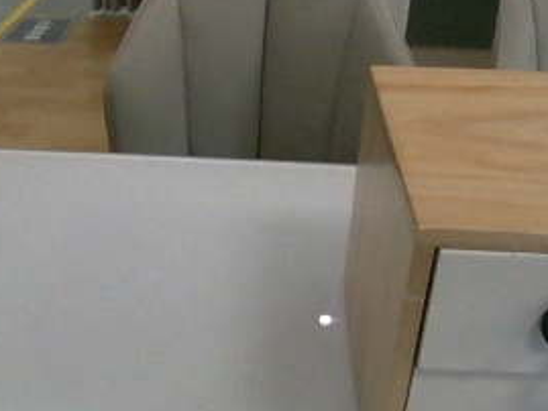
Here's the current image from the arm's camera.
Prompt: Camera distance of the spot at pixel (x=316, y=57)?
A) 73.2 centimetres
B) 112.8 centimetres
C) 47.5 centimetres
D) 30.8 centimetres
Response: B

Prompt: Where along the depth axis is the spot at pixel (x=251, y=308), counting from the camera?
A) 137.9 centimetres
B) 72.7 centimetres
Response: B

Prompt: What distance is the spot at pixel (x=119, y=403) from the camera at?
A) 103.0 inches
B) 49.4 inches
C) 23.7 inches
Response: C

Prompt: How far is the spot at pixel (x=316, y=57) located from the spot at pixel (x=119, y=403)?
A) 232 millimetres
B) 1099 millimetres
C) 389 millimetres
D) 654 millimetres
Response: D

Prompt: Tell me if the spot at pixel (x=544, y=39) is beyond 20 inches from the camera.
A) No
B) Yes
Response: B

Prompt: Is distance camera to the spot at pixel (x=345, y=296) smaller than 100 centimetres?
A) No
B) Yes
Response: B

